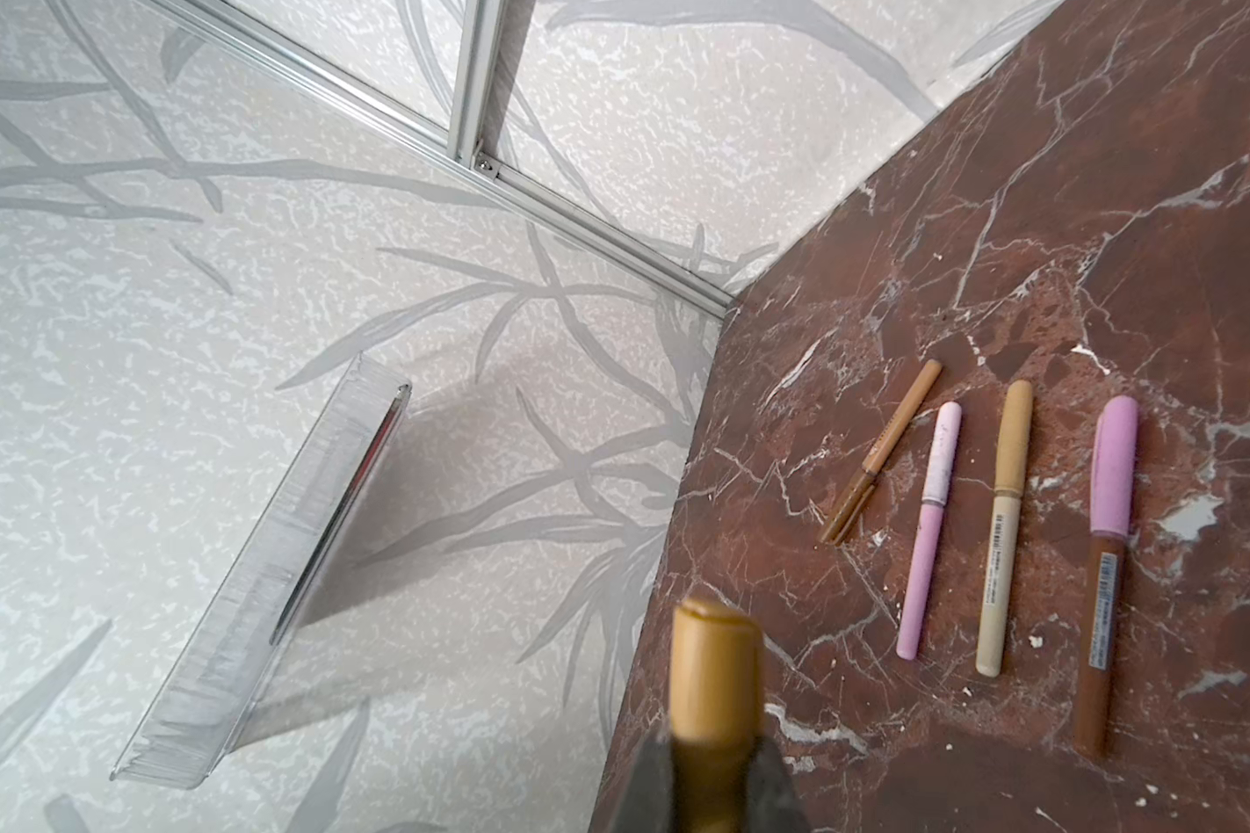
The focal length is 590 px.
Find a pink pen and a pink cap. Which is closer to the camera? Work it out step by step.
Pink pen: pixel (935, 490), depth ~ 34.0 cm
Pink cap: pixel (1117, 428), depth ~ 25.7 cm
Comparison: 25.7 < 34.0
Closer: pink cap
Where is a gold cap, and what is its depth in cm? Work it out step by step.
Position in the image: (1017, 406)
Edge pixels: (1008, 492), (1019, 379)
Size in pixels = sqrt((1019 - 1008)**2 + (492 - 379)**2) = 114 px
Physical size ~ 5.8 cm
Depth = focal length * physical size / size in pixels = 590 * 5.8 / 114 = 30.0 cm
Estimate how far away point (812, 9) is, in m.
0.51
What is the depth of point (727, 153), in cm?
66.6
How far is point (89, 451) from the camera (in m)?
0.55
